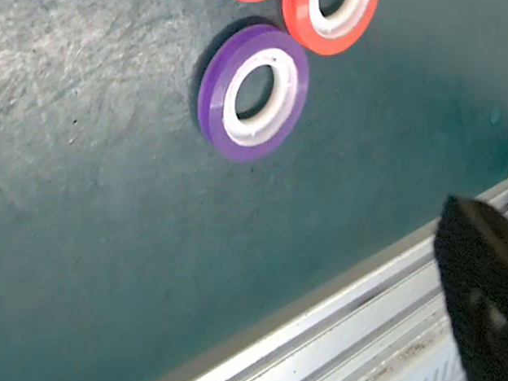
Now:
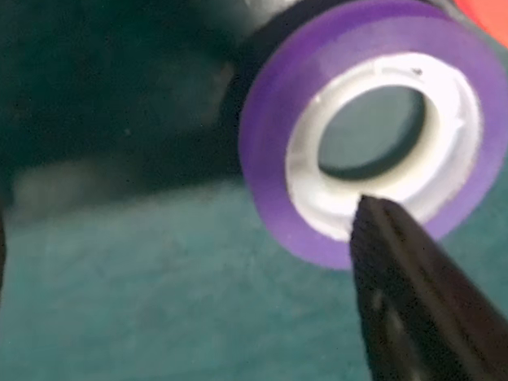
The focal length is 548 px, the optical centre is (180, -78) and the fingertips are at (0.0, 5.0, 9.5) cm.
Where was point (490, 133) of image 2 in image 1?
[299, 92]
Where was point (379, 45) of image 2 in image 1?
[262, 45]
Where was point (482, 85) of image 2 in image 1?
[298, 64]
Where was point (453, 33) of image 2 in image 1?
[289, 40]
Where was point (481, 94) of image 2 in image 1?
[298, 71]
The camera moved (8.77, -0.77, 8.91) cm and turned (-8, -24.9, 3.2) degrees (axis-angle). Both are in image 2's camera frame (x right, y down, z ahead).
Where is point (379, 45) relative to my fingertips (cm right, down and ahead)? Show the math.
Same point in image 1: (262, 45)
Lens distortion: small
Corrected for the turn = (262, 45) rotated by (8, 24.9, -3.2) degrees = (542, -32)
Parallax in x = 542 - 379 = 163 px
Pixels from centre = 542 - 180 = 362 px
Depth = (focal length * move right - pixels from centre * move ahead) / parallax = (548 * 8.77 - 362 * 8.91) / 163 = (4805.96 - 3225.42) / 163 = 1580.54 / 163 = 9.7 cm
Right of the camera: about 3.5 cm
Down from the camera: about 2.0 cm
From the fingertips = (right, down, depth) - fingertips = (3.5, 2.0, 9.7) - (0.0, 5.0, 9.5) = (3.5, -3.0, 0.2) cm
Would the fingertips close on that exact spot? no
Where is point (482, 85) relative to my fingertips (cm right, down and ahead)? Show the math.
Same point in image 1: (298, 64)
Lens distortion: small
Corrected for the turn = (298, 64) rotated by (8, 24.9, -3.2) degrees = (593, -10)
Parallax in x = 593 - 482 = 111 px
Pixels from centre = 593 - 180 = 413 px
Depth = (focal length * move right - pixels from centre * move ahead) / parallax = (548 * 8.77 - 413 * 8.91) / 111 = (4805.96 - 3679.83) / 111 = 1126.13 / 111 = 10.1 cm
Right of the camera: about 5.5 cm
Down from the camera: about 2.8 cm
From the fingertips = (right, down, depth) - fingertips = (5.5, 2.8, 10.1) - (0.0, 5.0, 9.5) = (5.5, -2.2, 0.6) cm
Would the fingertips close on that exact spot? no
